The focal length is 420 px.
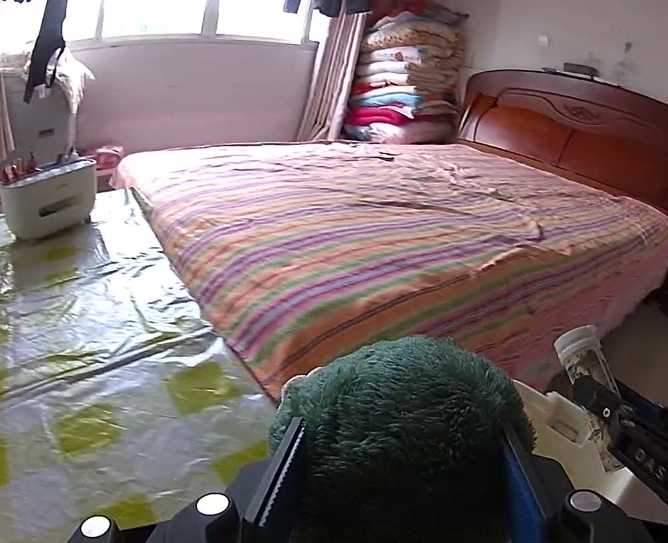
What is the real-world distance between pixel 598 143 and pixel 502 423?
7.560 feet

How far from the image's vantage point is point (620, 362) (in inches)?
47.09

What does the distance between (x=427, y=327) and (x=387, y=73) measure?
2.55 metres

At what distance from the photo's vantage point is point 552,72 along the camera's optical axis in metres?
2.02

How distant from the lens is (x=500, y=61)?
2.35 meters

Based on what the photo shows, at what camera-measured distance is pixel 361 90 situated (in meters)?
2.84

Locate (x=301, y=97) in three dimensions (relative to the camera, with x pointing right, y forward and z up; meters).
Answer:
(-0.283, 3.001, 1.332)

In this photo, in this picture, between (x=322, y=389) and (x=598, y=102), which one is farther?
(x=598, y=102)

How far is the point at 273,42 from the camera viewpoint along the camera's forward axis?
8.889 feet

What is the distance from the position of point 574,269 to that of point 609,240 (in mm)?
305

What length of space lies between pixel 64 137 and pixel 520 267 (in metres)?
2.13

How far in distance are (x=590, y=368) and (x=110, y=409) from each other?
383 mm

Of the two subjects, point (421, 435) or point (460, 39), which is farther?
point (460, 39)

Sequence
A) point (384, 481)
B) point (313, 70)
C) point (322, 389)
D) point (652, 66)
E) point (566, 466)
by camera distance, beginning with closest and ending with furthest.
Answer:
point (384, 481), point (322, 389), point (566, 466), point (652, 66), point (313, 70)

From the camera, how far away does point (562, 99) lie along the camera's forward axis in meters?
1.99

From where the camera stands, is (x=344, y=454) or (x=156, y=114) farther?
(x=156, y=114)

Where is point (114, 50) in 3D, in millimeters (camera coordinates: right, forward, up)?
(-1439, 2101, 1416)

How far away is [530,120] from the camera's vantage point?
7.085ft

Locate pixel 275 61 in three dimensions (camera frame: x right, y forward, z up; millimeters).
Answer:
(-474, 2781, 1544)

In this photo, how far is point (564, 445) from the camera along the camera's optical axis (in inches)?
12.83

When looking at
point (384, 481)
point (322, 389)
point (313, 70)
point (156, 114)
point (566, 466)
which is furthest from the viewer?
point (313, 70)

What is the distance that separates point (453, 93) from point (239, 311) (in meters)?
2.71

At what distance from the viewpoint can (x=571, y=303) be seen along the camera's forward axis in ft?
2.73
